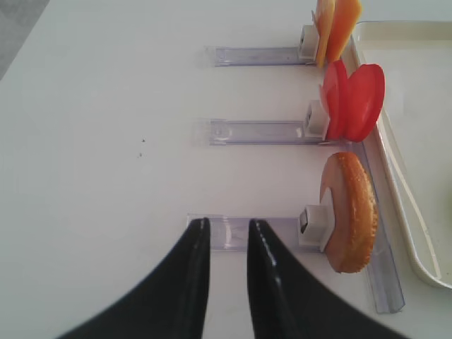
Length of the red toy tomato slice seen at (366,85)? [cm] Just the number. 7.3
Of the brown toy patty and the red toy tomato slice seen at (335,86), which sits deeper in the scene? red toy tomato slice
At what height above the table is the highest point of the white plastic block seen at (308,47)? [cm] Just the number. 4.6
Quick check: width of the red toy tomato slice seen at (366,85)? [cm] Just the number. 3.3
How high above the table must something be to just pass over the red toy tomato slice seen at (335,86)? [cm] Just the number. 8.6
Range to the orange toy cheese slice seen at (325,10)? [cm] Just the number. 41.3
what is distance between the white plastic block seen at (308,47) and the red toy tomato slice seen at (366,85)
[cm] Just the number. 14.3
